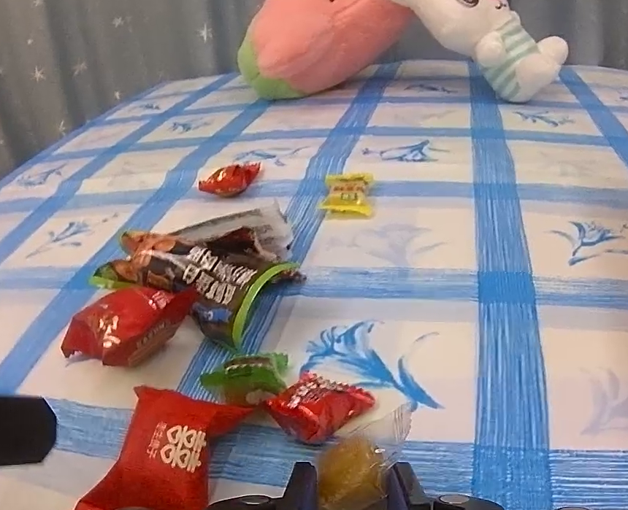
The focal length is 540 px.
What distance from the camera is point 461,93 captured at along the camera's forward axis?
1.799 feet

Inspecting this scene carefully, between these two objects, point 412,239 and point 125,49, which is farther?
point 125,49

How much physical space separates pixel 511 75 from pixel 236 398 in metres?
0.424

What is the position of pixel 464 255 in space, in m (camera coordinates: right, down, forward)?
(0.078, -0.001, 0.280)

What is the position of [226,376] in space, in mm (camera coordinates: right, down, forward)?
(-31, 43, 190)

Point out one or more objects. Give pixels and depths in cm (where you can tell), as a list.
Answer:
- clear-wrapped yellow candy (350, 477)
- checked worktop (499, 279): 25.8 cm

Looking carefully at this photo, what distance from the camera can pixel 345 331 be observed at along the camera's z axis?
238 millimetres

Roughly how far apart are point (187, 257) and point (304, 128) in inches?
10.72

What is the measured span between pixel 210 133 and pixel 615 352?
16.39 inches

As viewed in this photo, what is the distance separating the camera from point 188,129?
0.542 meters

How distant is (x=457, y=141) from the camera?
0.412 metres

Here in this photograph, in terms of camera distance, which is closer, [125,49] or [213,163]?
[213,163]

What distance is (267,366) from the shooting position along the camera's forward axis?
19.5cm

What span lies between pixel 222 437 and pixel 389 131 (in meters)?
0.322

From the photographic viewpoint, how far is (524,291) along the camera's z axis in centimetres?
24.8

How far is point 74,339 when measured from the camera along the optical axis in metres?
0.236

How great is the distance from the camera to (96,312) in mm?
225

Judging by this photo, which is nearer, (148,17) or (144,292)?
(144,292)
